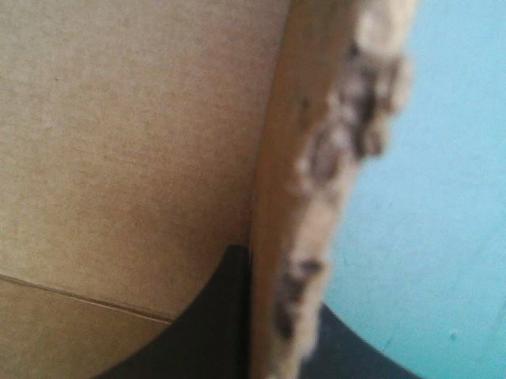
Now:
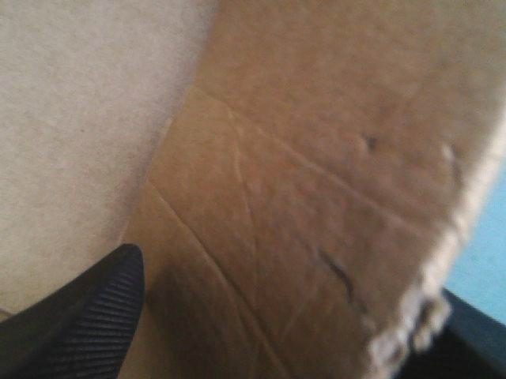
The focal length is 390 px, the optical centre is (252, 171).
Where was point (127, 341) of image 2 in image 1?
on the gripper
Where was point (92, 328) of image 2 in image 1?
on the gripper
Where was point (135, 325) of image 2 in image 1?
on the gripper
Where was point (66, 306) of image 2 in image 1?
on the gripper
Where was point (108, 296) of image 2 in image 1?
on the gripper
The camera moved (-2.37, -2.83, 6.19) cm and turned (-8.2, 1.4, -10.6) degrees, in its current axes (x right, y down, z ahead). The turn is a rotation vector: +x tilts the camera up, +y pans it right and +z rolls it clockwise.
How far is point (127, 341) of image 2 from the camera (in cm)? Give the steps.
In image 1: it moves with the camera, so can't triangulate
Estimated depth ≈ 10.9 cm
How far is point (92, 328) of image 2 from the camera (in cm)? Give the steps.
In image 1: it moves with the camera, so can't triangulate
Estimated depth ≈ 8.7 cm
